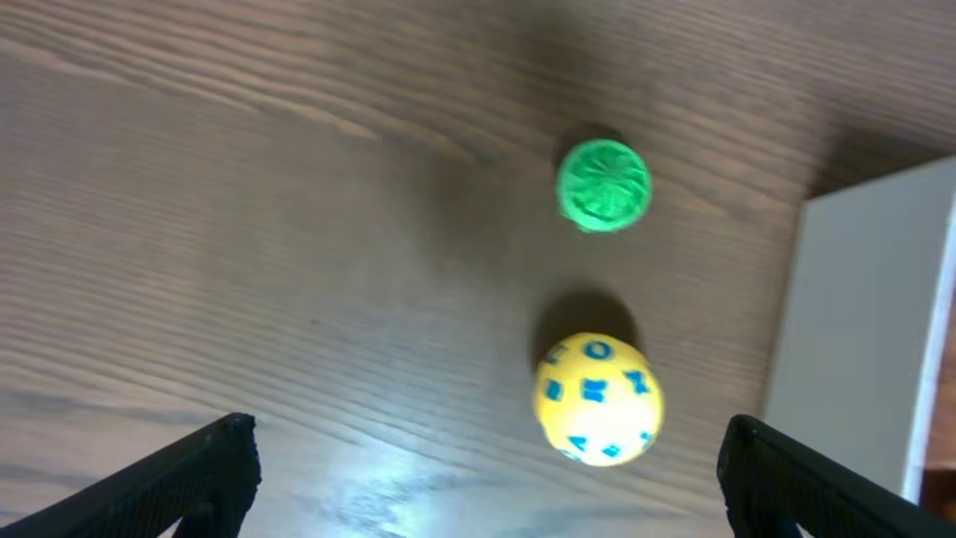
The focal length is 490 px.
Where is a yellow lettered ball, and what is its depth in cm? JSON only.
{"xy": [599, 396], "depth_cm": 22.7}
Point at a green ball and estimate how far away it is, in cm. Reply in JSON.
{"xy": [602, 172], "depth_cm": 27.1}
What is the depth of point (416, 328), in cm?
29.0
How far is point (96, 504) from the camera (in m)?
0.061
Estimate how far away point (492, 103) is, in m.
0.301
